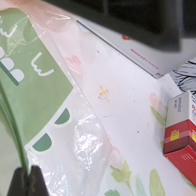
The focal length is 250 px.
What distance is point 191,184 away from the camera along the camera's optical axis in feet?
1.635

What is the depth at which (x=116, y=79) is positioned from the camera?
0.481m

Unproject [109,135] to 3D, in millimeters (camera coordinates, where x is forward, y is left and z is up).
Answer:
(403, -12, -49)

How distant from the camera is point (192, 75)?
70.0cm

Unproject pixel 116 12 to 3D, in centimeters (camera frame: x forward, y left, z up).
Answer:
(7.1, -0.5, 2.2)

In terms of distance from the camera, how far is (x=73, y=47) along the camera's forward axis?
43.2 cm

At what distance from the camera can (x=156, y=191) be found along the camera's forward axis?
0.425 metres

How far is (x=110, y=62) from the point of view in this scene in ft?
1.606

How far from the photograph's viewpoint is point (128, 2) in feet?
0.224

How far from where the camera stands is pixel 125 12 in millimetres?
70

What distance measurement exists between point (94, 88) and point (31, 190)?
0.343 metres

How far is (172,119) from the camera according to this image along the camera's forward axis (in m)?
0.526

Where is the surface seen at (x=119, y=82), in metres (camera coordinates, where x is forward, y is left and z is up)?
(0.483, -0.035, 0.028)
